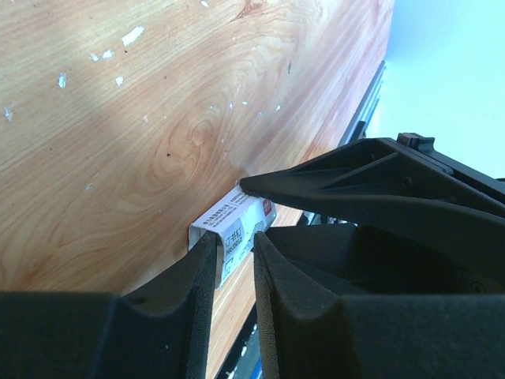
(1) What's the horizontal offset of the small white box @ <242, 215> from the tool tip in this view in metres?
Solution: right by 0.004
